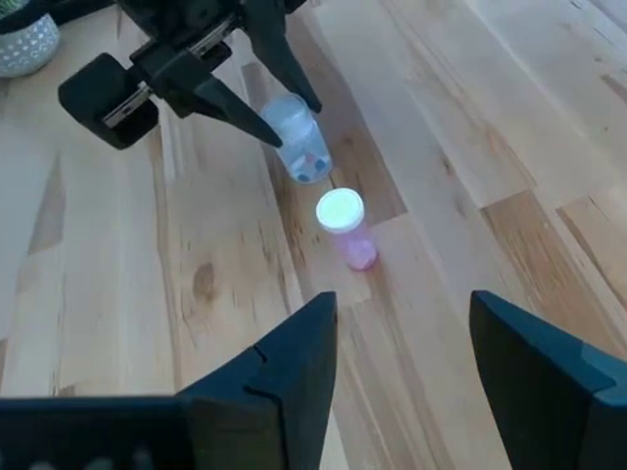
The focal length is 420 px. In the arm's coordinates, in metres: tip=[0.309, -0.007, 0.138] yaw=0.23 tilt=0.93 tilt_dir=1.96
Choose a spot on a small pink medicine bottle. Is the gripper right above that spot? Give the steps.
Small pink medicine bottle: pixel (340, 209)
Where the gripper would land: (445, 410)
Offset right in the picture ~ -0.044 m
Offset up in the picture ~ 0.096 m
Picture right, in the arm's axes = (cos(yaw), sin(yaw)) = (cos(0.23), sin(0.23)) = (0.974, 0.228)
Picture up, in the arm's axes = (-sin(yaw), cos(yaw)) = (-0.228, 0.974)
Move = offset right * picture right + offset up * picture up = -0.044 * (0.974, 0.228) + 0.096 * (-0.228, 0.974) = (-0.065, 0.083) m
New position = tip + move = (0.309, -0.007) + (-0.065, 0.083) = (0.244, 0.076) m
Length of the move = sqrt((-0.065)**2 + 0.083**2) = 0.105 m
Lined up (within 0.02 m)? 0.105 >= 0.02, so no
